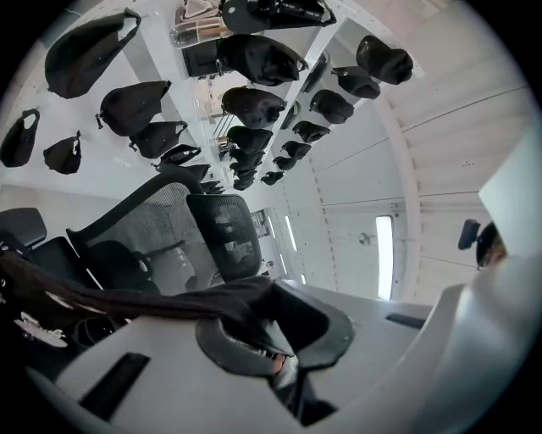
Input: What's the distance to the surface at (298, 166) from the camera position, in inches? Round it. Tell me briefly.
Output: The distance between the lens and the surface at (298, 166) is 127 inches.
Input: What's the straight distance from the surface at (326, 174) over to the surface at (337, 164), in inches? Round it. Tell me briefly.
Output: From the surface at (326, 174) to the surface at (337, 164) it is 15 inches.
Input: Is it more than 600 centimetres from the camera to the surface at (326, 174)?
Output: nope
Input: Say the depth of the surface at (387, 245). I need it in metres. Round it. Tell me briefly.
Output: The depth of the surface at (387, 245) is 1.19 metres.
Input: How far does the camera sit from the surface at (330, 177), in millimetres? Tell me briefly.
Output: From the lens, the surface at (330, 177) is about 2346 millimetres away.
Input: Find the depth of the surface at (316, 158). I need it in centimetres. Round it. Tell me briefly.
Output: The range from the camera to the surface at (316, 158) is 257 centimetres.
